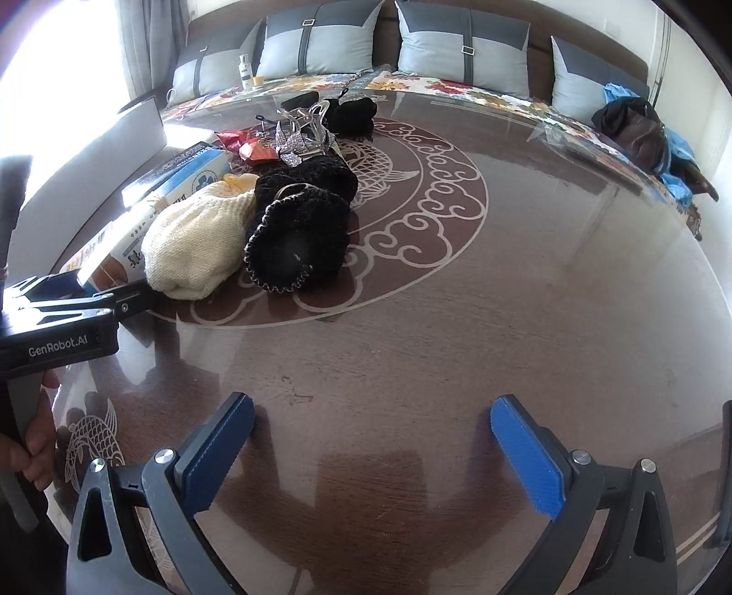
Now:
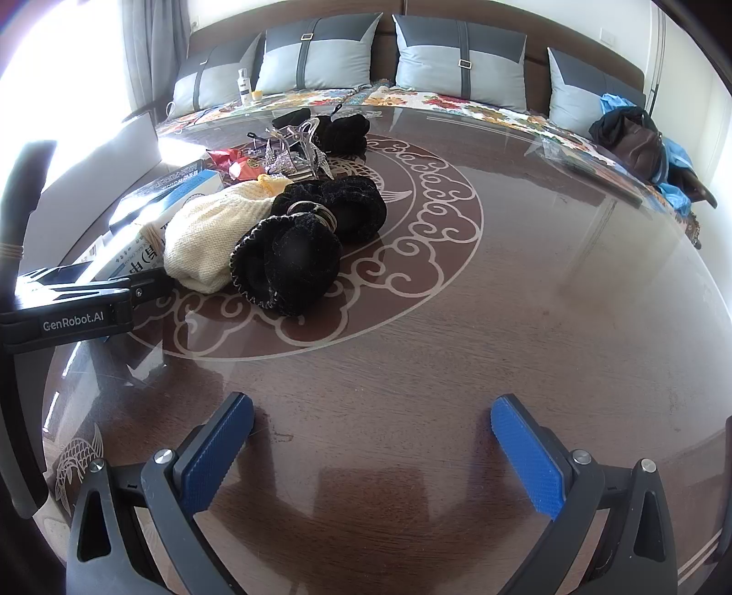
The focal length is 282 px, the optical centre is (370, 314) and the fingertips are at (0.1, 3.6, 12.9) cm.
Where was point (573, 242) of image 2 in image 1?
[575, 225]
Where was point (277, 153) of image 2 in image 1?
[287, 134]
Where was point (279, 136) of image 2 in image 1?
[290, 117]
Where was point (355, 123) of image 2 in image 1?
[363, 106]
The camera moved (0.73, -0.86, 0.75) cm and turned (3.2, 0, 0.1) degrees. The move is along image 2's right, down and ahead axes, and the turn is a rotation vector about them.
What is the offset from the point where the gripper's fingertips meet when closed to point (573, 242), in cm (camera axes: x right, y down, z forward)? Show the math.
Match in image 1: (575, 225)
Lens distortion: too large to triangulate
Estimated depth: about 18.5 cm
Right of the camera: about 16.8 cm
Down from the camera: about -5.9 cm
From the fingertips = (right, down, depth) - fingertips = (16.8, -5.9, 18.5) - (0.1, 3.6, 12.9) = (16.7, -9.5, 5.6) cm
Between the fingers? no
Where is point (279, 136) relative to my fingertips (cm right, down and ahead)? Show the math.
Match in image 1: (290, 117)
Lens distortion: large, but it has little effect on this depth
Corrected for the turn = (290, 117) rotated by (-3.2, 0, -0.1) degrees = (293, 140)
Parallax in x = 293 - 279 = 14 px
Pixels from centre = 293 - 370 = -77 px
Depth = (focal length * move right - pixels from centre * move ahead) / parallax = (282 * 0.73 - (-77) * 0.75) / 14 = (205.86 - (-57.75)) / 14 = 263.61 / 14 = 18.8 cm
Right of the camera: about -7.5 cm
Down from the camera: about -14.4 cm
From the fingertips = (right, down, depth) - fingertips = (-7.5, -14.4, 18.8) - (0.1, 3.6, 12.9) = (-7.6, -18.0, 5.9) cm
Between the fingers? no
